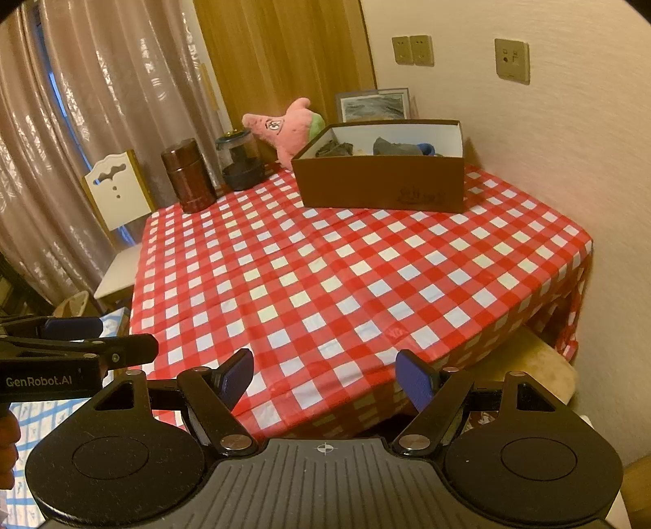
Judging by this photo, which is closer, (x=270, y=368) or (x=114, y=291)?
(x=270, y=368)

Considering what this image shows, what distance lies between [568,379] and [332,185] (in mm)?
622

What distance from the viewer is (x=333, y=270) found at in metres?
0.49

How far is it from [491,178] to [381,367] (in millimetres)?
531

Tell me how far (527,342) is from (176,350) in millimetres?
647

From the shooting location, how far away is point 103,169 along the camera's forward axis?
3.932 feet

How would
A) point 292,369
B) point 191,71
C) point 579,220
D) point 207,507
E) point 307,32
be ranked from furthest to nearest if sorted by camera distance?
point 191,71, point 307,32, point 579,220, point 292,369, point 207,507

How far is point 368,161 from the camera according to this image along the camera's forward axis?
523 mm

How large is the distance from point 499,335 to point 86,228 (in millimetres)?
2031

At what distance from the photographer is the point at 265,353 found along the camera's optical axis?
15.69 inches

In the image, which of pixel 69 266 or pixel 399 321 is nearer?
pixel 399 321

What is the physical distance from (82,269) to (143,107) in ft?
3.60

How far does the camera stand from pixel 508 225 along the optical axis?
1.567 feet

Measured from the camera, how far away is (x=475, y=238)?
0.47 m

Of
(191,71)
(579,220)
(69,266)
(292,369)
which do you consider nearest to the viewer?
(292,369)

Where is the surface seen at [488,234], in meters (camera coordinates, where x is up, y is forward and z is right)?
(0.082, 0.472, 0.284)

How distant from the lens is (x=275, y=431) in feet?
1.04

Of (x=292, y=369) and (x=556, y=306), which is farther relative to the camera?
(x=556, y=306)

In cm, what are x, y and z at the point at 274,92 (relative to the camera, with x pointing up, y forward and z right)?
(56.7, 77.7, -15.1)

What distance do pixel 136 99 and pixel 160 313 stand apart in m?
1.41

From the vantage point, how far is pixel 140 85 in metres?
1.14

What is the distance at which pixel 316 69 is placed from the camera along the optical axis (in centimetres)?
77.5

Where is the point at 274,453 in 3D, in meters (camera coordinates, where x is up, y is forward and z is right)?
(-0.035, 0.054, -0.010)
